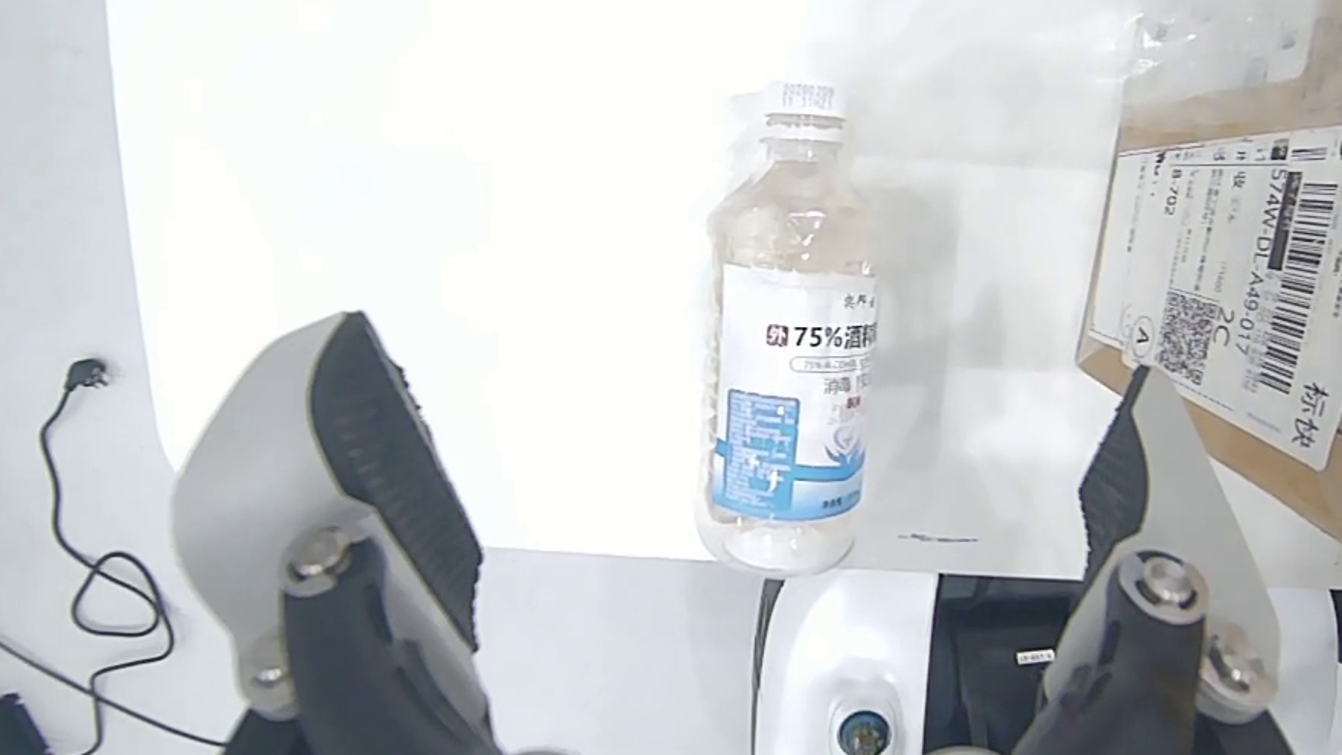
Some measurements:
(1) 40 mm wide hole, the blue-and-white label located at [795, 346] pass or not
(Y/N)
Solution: N
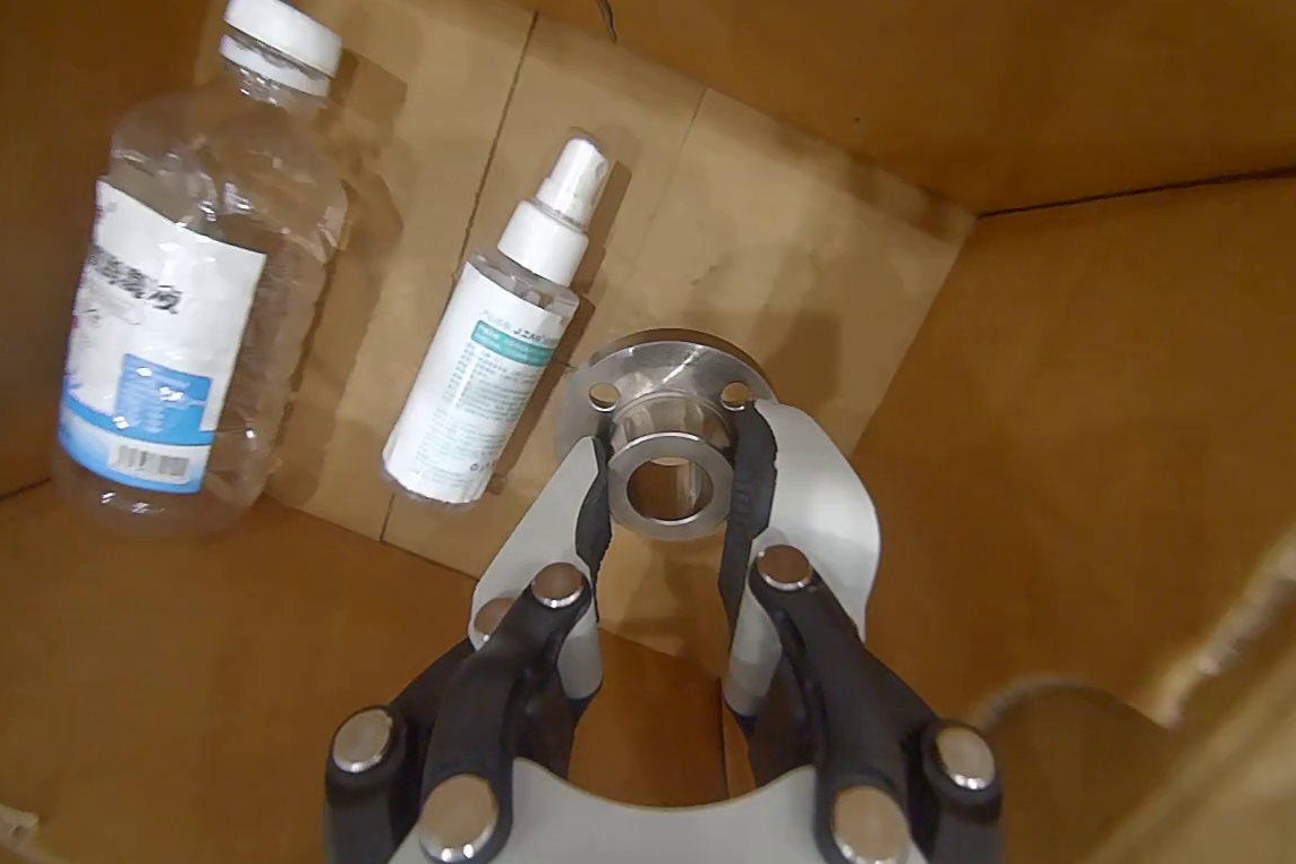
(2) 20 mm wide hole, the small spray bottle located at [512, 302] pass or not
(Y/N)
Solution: N
